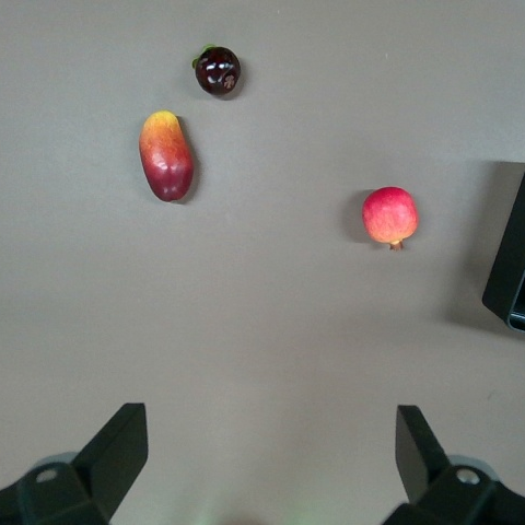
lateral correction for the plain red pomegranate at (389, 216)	right
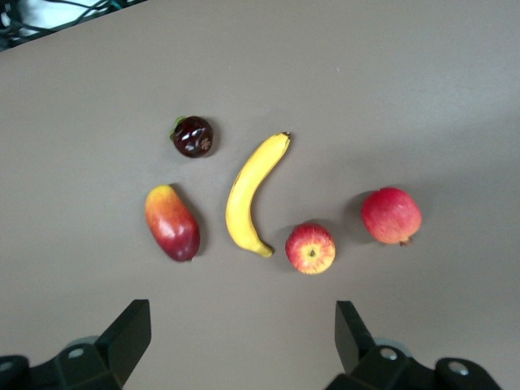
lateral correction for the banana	right
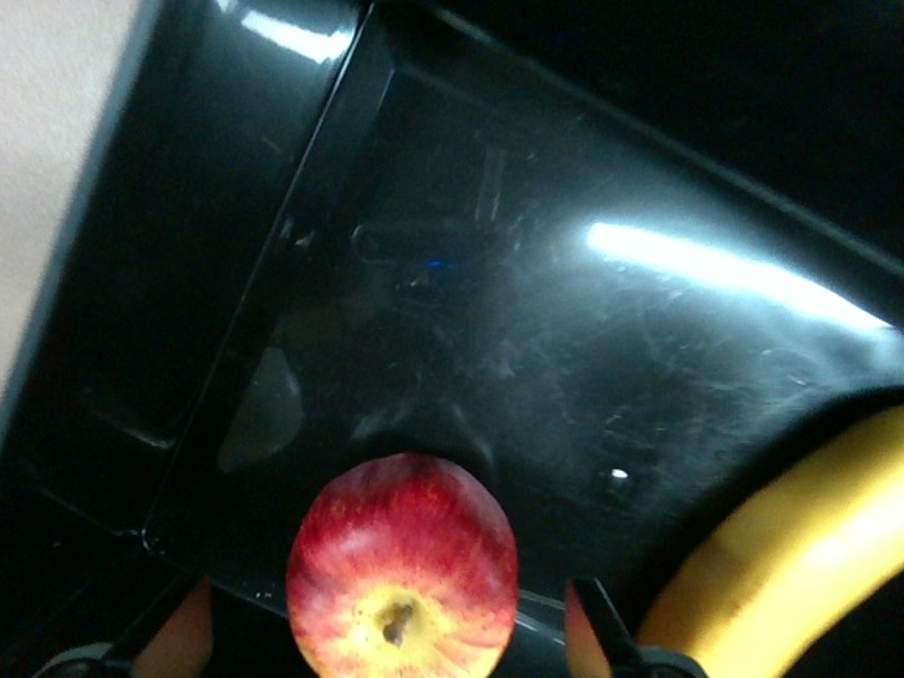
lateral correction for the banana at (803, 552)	right
